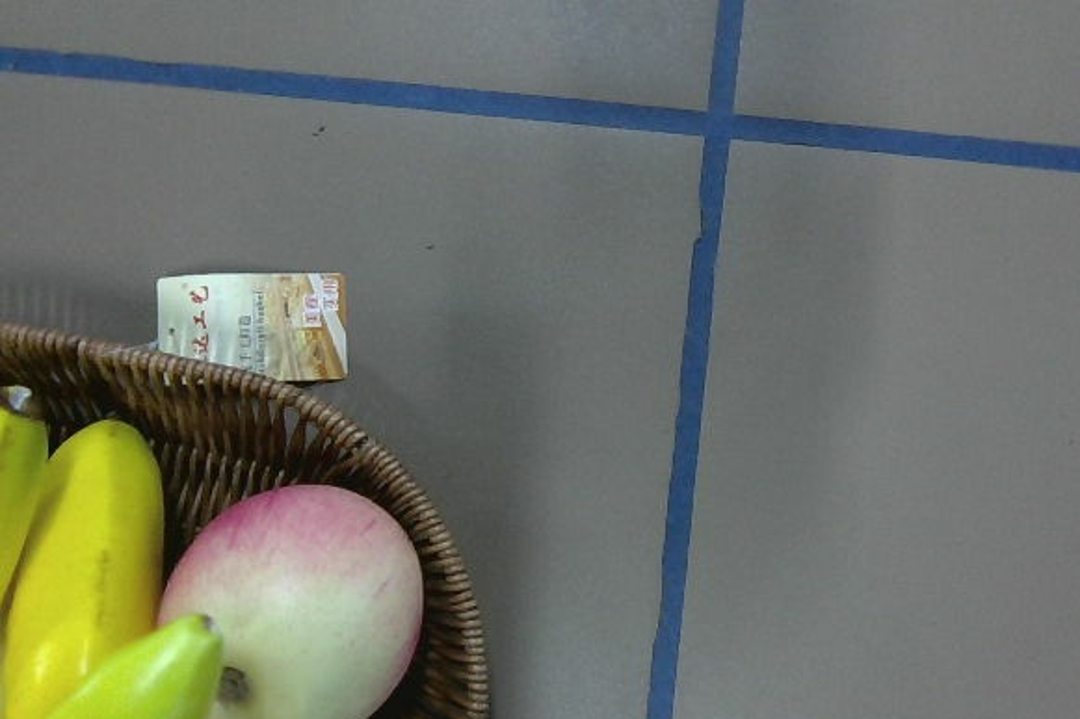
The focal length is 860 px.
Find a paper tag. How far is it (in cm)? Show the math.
Pixel: (251, 326)
Opposite edges: (157, 328), (346, 328)
Size in the image = 346 - 157 = 189 px
Real size ~ 7.3 cm
Depth = focal length * real size / size in the image = 860 * 7.3 / 189 = 33.2 cm
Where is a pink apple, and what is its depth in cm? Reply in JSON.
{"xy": [289, 612], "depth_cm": 25.5}
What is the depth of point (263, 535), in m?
0.27
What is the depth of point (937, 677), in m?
0.34
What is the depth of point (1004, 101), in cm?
34.5
